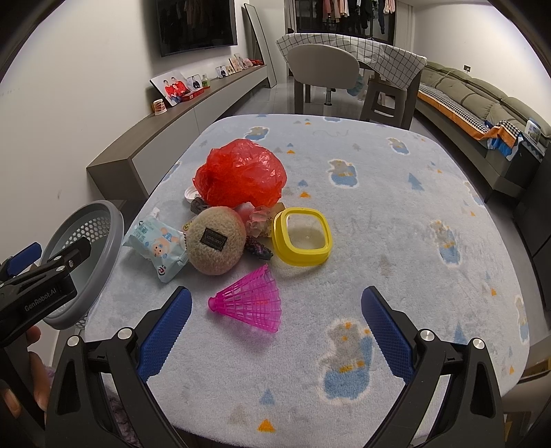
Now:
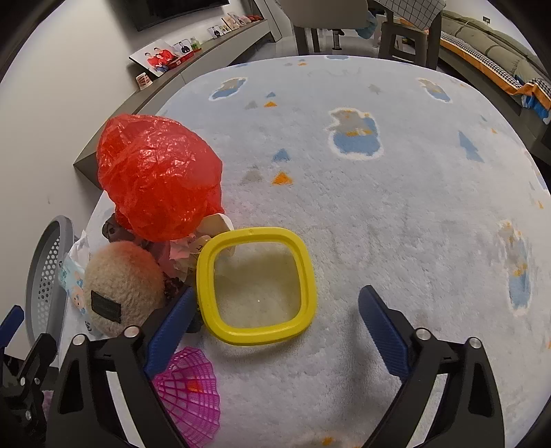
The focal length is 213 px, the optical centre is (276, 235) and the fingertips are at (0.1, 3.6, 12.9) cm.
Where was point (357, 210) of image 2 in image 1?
[345, 211]
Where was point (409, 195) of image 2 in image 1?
[373, 206]
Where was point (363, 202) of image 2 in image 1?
[348, 208]
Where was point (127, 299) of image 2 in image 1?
[232, 235]
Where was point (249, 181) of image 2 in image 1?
[286, 194]
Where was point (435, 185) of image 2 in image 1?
[388, 202]
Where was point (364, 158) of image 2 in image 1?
[348, 188]
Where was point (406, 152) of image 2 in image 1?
[372, 185]
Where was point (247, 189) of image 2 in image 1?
[285, 198]
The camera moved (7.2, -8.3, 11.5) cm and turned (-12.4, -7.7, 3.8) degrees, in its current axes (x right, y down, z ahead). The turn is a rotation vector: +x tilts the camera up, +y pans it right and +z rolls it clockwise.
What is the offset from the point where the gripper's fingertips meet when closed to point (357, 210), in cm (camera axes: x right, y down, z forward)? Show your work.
Match in image 1: (345, 211)
Lens distortion: small
With the camera's turn undone = (345, 211) rotated by (12.4, 7.7, -3.8) degrees = (380, 153)
Disparity in y = 153 - 210 = -57 px
Pixels from centre = 153 - 235 = -82 px
Depth = (focal length * move down - pixels from centre * move ahead) / disparity = (213 * (-8.3) - (-82) * 11.5) / (-57) = (-1767.9 - (-943)) / (-57) = -824.9 / (-57) = 14.5 cm
Right of the camera ~ 5.8 cm
Down from the camera ~ -1.8 cm
Offset = (right, down, depth) - fingertips = (5.8, -1.8, 14.5) - (0.1, 3.6, 12.9) = (5.7, -5.4, 1.6) cm
Between the fingers? no
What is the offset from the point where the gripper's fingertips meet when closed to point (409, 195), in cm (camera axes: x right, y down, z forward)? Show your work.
Match in image 1: (373, 206)
Lens distortion: noticeable, but triangulation still works here
With the camera's turn undone = (373, 206) rotated by (12.4, 7.7, -3.8) degrees = (413, 144)
Disparity in y = 144 - 195 = -51 px
Pixels from centre = 144 - 235 = -91 px
Depth = (focal length * move down - pixels from centre * move ahead) / disparity = (213 * (-8.3) - (-91) * 11.5) / (-51) = (-1767.9 - (-1046.5)) / (-51) = -721.4 / (-51) = 14.1 cm
Right of the camera ~ 10.4 cm
Down from the camera ~ -3.2 cm
Offset = (right, down, depth) - fingertips = (10.4, -3.2, 14.1) - (0.1, 3.6, 12.9) = (10.3, -6.8, 1.2) cm
Between the fingers? no
